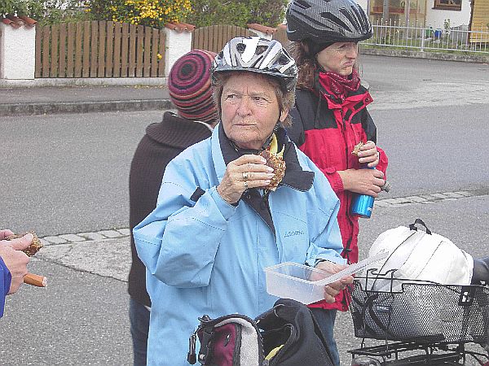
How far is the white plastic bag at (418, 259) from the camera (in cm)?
329.5
